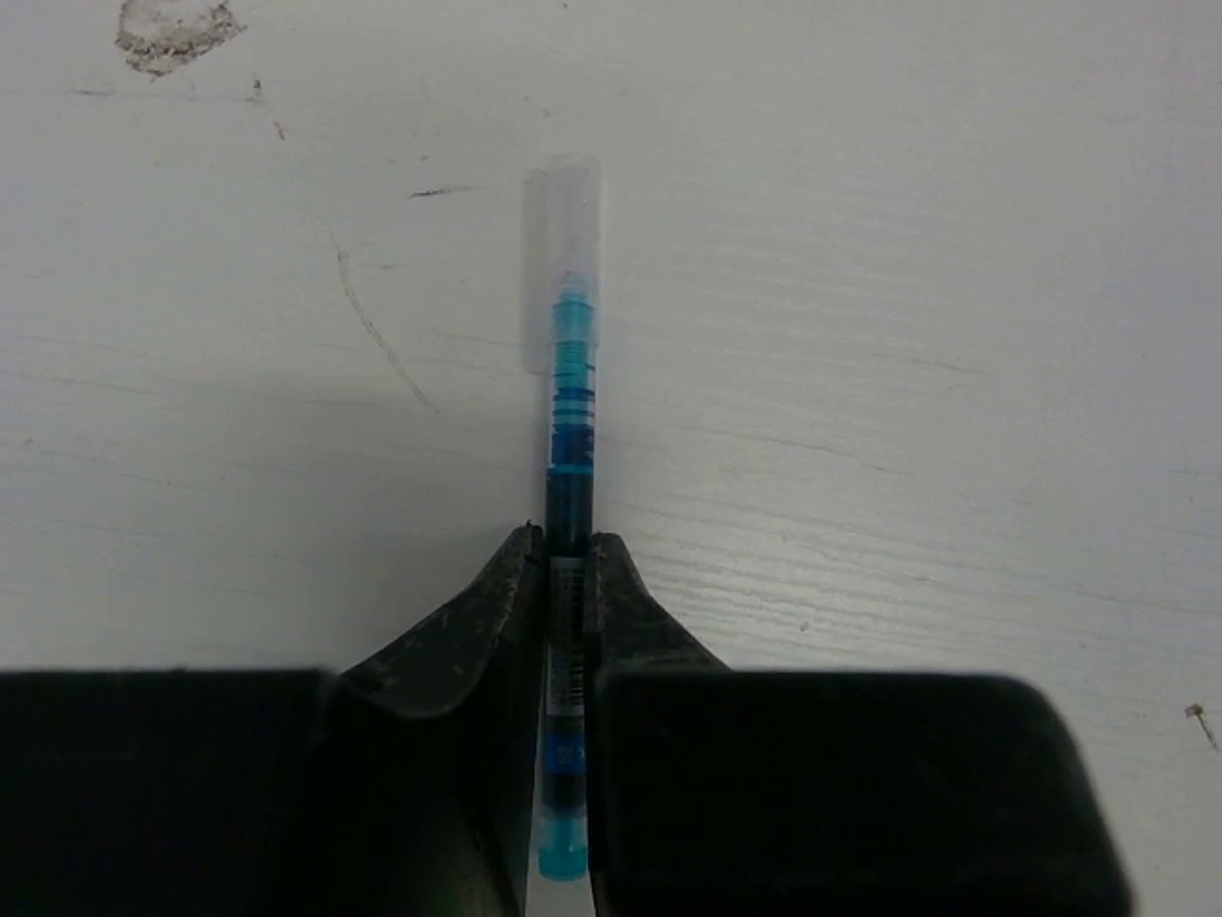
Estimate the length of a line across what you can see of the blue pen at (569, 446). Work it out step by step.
Real size ≈ 14.7 cm
Endpoints: (566, 879), (572, 157)
Size in the image = √((572 - 566)² + (879 - 157)²) = 722 px
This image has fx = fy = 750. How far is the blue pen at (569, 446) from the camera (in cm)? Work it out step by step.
Depth = focal length · real size / size in the image = 750 · 14.7 / 722 = 15.3 cm
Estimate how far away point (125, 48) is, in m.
0.161
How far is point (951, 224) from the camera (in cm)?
16.3
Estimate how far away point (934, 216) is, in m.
0.163
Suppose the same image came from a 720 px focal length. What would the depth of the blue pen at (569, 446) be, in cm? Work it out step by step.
Depth = focal length · real size / size in the image = 720 · 14.7 / 722 = 14.7 cm
